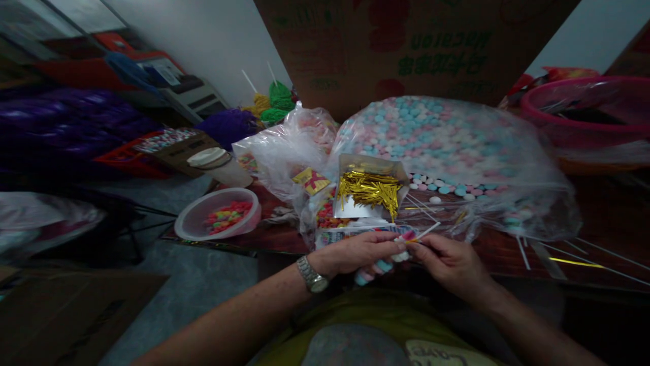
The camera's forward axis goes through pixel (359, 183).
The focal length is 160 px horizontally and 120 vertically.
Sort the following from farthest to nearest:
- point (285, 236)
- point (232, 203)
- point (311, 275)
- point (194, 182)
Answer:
point (194, 182)
point (232, 203)
point (285, 236)
point (311, 275)

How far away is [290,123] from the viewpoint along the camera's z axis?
468 millimetres

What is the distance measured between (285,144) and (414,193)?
0.404 m

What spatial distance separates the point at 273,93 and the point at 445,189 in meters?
2.016

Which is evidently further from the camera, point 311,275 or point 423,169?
point 423,169

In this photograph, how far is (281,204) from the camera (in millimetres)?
446

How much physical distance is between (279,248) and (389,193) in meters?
0.306

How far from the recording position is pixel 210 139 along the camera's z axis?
1.452 m

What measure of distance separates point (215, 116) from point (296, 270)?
236.1cm

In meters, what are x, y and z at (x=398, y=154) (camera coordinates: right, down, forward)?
(0.117, -0.114, 0.489)

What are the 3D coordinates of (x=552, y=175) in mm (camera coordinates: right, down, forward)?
(420, -23, 353)

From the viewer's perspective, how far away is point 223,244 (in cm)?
36.8

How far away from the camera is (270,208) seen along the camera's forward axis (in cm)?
43.9

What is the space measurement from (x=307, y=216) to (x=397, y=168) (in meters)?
0.268

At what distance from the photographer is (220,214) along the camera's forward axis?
0.411 meters

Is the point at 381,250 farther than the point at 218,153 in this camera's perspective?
No

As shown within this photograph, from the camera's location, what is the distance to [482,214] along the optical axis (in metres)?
0.380

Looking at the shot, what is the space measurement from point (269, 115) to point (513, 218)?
2.015m

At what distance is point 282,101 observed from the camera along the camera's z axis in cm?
163.3

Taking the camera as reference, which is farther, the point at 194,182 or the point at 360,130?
the point at 194,182

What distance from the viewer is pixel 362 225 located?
0.348 m

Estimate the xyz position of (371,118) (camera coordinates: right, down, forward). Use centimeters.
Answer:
(3.6, -25.3, 47.7)

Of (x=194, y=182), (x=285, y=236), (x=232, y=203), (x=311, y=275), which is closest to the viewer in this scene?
(x=311, y=275)
